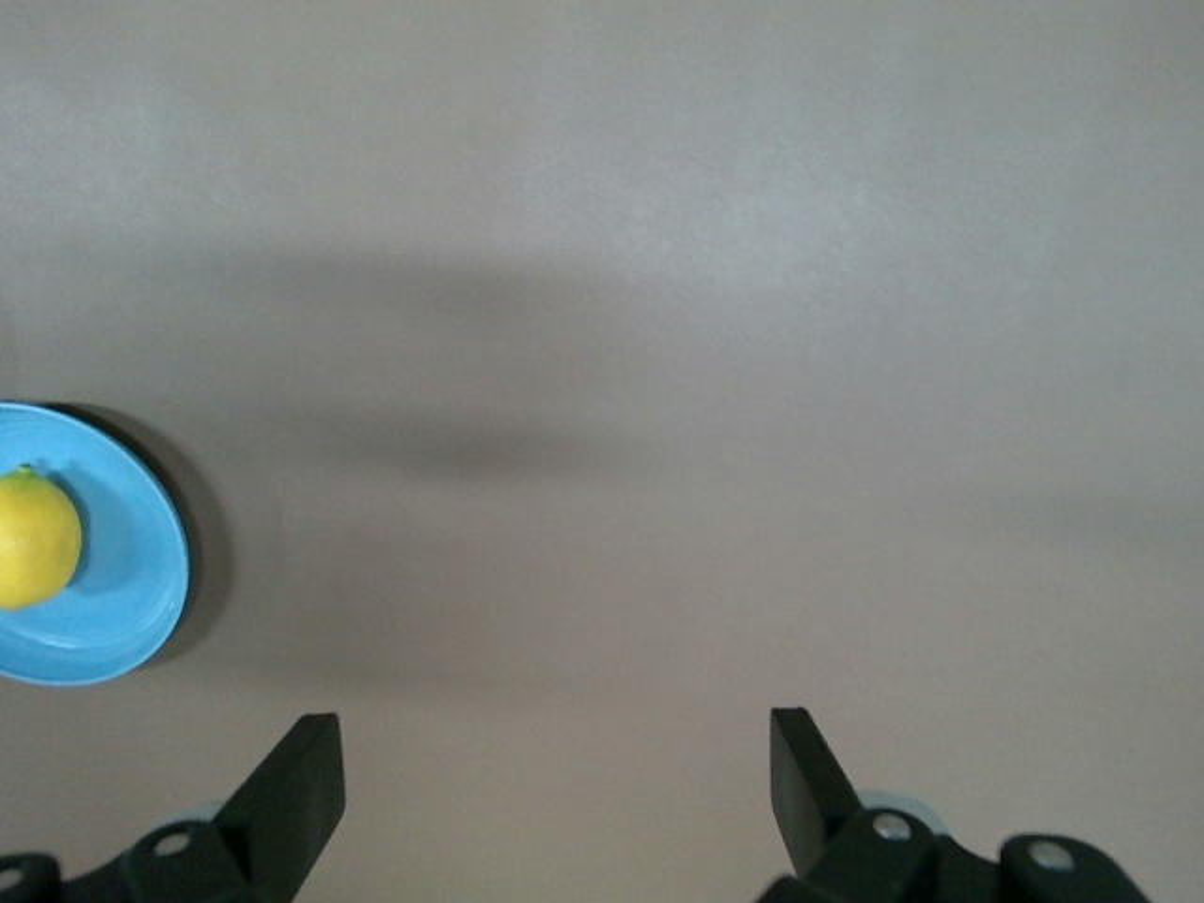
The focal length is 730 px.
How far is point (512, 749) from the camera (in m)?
0.542
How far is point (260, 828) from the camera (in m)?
0.114
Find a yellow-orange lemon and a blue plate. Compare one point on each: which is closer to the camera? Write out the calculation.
Yellow-orange lemon: pixel (34, 538), depth ≈ 43.9 cm
Blue plate: pixel (123, 602), depth ≈ 50.1 cm
Depths: 43.9 < 50.1
Closer: yellow-orange lemon
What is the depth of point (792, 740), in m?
0.133
